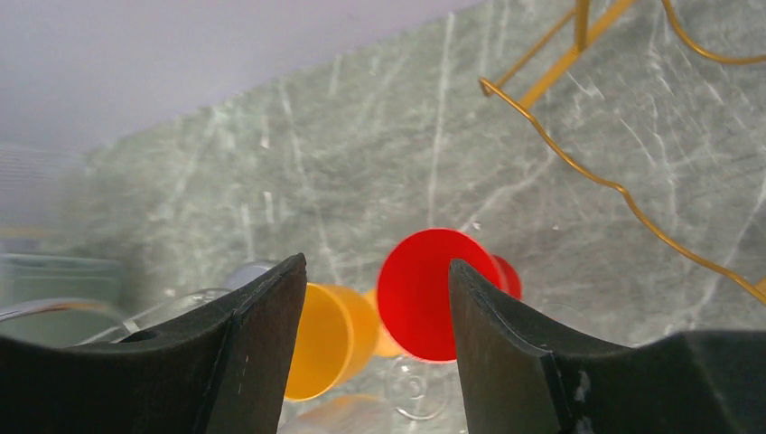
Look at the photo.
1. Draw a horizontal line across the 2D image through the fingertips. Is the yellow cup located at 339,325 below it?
yes
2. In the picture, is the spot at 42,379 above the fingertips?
no
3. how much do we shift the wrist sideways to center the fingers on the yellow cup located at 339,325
left by 3.2 cm
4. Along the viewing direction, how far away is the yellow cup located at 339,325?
28.9 cm
